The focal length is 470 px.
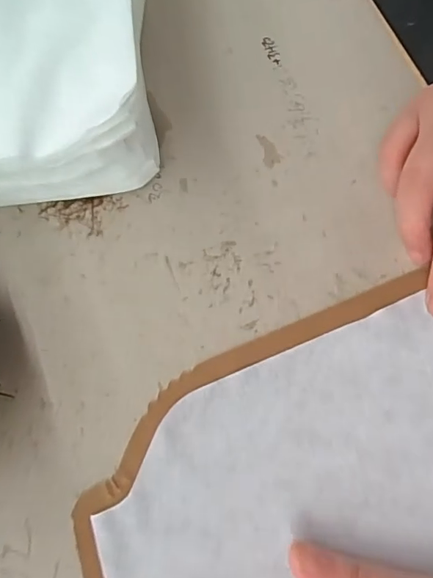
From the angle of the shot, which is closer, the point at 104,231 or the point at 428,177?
the point at 428,177

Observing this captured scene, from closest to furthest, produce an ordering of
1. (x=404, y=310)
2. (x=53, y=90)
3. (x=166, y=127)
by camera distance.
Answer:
(x=53, y=90), (x=404, y=310), (x=166, y=127)

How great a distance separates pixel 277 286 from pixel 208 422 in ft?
0.246

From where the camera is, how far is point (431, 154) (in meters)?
0.217

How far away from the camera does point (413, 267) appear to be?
0.252 meters

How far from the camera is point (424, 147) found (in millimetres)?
220

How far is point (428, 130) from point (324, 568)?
0.665 feet

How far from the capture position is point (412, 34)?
4.140ft

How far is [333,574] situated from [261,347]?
0.315 ft

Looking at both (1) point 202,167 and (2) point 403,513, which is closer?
(2) point 403,513

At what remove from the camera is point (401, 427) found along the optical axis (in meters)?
0.237

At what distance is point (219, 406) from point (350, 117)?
178 millimetres

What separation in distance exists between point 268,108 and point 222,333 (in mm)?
137

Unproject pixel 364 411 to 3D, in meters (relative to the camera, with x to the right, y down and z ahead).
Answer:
(0.071, 0.056, 0.238)

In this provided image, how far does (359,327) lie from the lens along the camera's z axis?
0.807ft

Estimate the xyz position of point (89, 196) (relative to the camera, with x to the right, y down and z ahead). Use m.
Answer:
(-0.072, -0.053, 0.262)

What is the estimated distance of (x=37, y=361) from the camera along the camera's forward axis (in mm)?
247

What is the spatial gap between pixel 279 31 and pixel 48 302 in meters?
0.215

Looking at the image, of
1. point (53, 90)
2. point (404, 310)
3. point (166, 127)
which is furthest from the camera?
point (166, 127)

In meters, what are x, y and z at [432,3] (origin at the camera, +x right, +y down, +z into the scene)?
(0.628, -0.830, 1.246)

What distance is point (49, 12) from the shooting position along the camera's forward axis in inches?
8.90

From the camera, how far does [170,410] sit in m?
0.241
